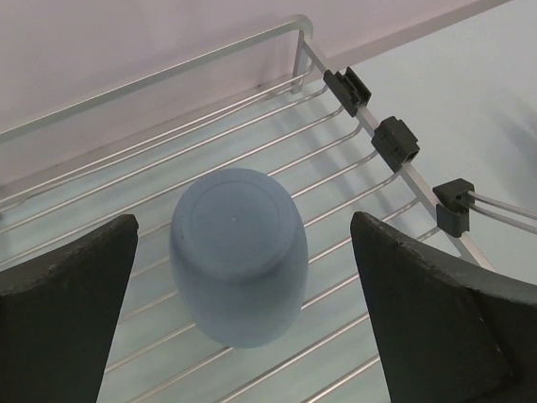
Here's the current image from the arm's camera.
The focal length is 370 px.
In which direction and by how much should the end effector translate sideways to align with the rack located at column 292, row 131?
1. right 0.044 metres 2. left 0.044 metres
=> 1.
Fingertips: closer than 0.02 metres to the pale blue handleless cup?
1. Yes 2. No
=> 1.
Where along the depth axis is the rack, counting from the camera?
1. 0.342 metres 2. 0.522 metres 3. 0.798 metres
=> 1.
